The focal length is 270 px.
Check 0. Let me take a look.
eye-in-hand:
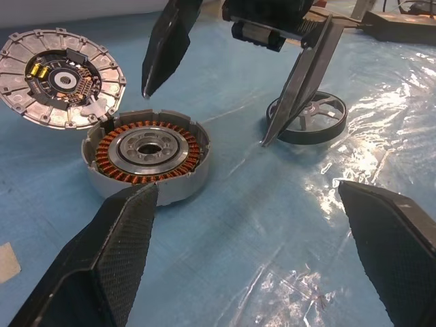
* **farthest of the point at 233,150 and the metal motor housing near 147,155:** the point at 233,150
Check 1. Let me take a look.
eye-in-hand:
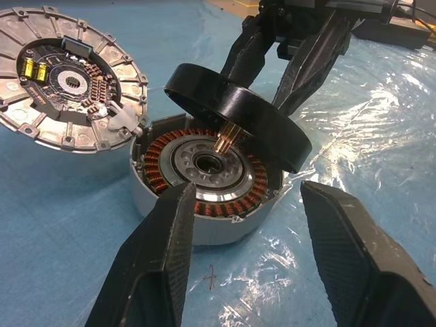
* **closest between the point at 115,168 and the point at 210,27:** the point at 115,168
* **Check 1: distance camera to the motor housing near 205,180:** 15 cm
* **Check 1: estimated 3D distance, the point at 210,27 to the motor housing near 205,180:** 42 cm
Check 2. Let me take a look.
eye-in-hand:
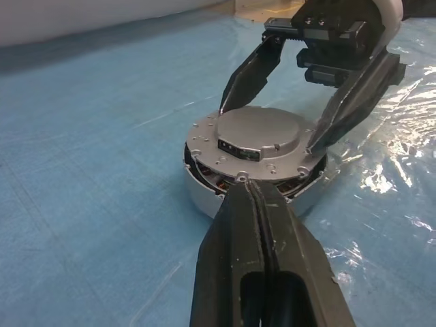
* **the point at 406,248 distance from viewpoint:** 17 cm
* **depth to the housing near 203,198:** 16 cm
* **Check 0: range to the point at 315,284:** 17 cm
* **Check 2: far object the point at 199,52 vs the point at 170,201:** the point at 199,52
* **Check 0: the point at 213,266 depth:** 17 cm
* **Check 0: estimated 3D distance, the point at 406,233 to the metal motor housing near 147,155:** 16 cm
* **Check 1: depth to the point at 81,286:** 13 cm
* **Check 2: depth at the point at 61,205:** 19 cm
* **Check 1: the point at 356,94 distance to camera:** 37 cm
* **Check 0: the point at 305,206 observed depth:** 22 cm
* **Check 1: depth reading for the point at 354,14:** 14 cm
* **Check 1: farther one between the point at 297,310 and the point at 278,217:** the point at 278,217
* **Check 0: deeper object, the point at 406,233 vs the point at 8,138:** the point at 8,138
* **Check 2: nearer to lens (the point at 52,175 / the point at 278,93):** the point at 52,175
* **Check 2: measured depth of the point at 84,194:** 20 cm
